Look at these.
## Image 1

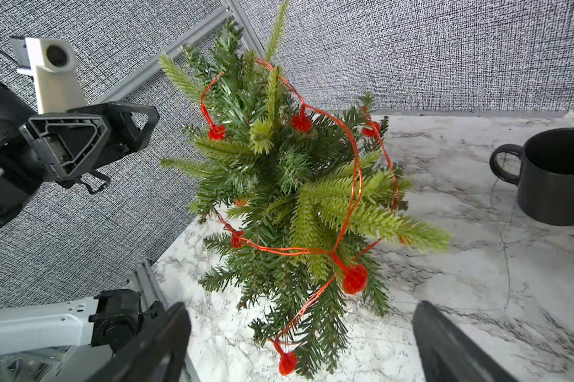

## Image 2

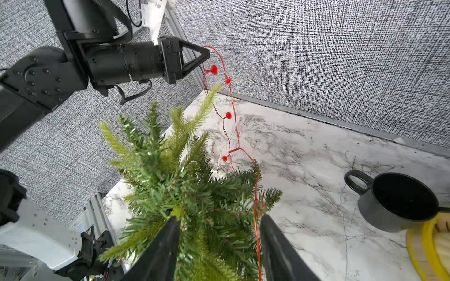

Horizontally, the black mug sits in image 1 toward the right.
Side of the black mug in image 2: right.
